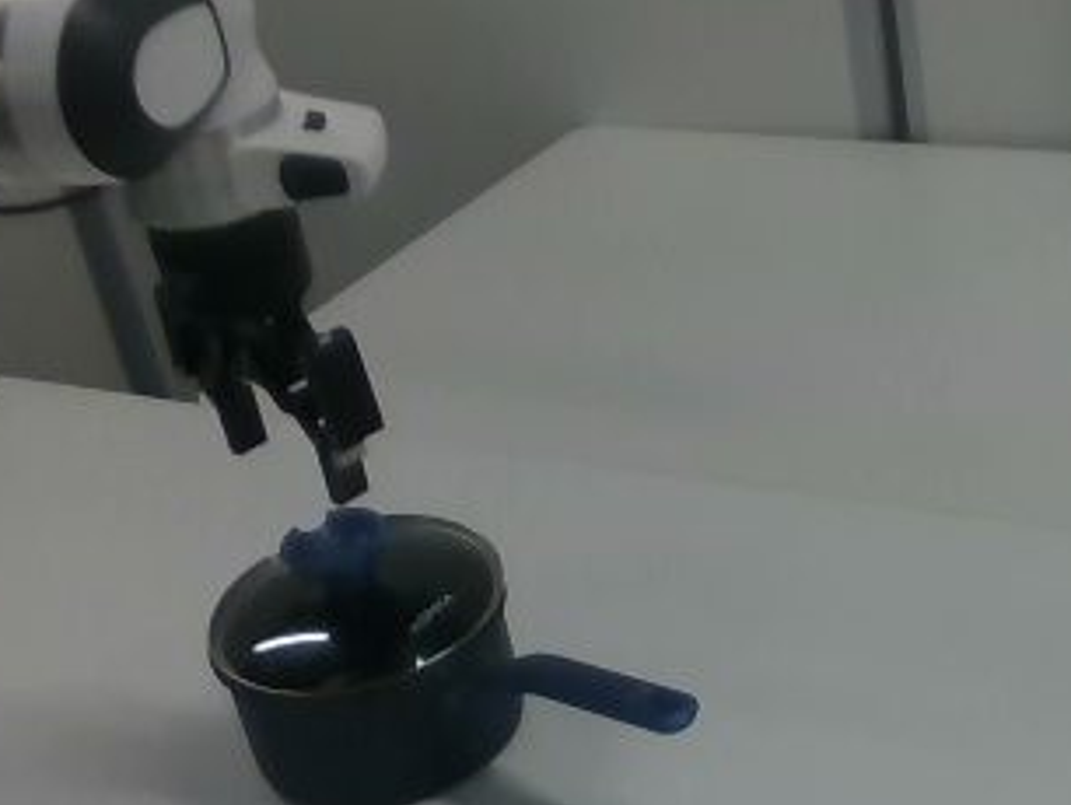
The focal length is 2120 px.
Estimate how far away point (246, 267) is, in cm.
106.6
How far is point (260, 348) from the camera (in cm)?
110.6
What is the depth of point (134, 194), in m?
1.040
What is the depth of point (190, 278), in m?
1.067
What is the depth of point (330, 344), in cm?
108.1
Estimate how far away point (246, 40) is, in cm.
102.2
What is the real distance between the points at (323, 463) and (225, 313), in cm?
9.6
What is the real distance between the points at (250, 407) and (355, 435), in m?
0.120
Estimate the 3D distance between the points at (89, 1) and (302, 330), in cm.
22.7
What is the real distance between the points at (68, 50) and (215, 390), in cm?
29.4
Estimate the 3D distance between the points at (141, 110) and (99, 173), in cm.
3.6
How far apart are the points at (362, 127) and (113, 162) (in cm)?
15.7
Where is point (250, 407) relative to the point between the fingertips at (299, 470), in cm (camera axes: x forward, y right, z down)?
1.5, -3.1, -3.6
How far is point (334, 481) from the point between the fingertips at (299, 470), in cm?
5.2
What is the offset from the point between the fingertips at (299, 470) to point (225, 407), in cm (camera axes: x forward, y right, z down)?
0.2, -4.1, -3.5
